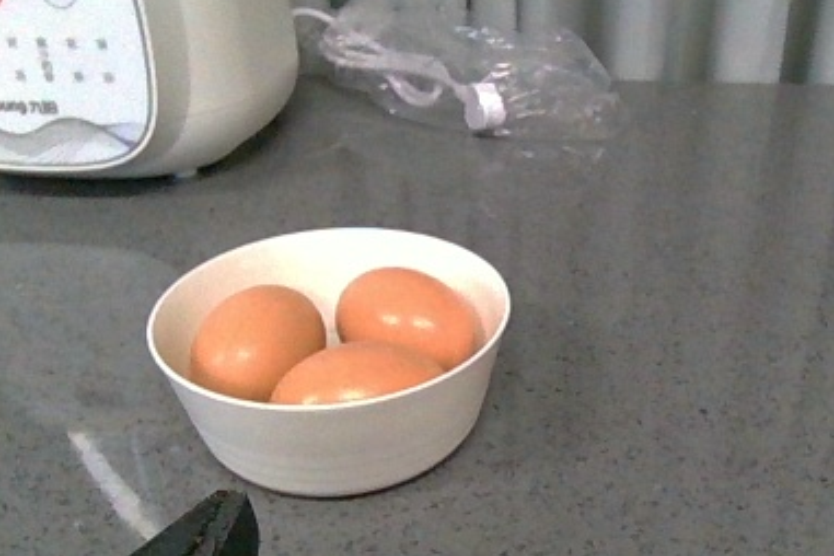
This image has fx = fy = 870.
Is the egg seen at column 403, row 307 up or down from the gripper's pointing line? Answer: down
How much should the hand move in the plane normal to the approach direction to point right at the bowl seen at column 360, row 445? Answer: left: 57 mm, down: 91 mm
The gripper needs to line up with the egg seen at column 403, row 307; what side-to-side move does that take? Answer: left: 51 mm
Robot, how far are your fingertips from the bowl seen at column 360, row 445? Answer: roughly 168 mm
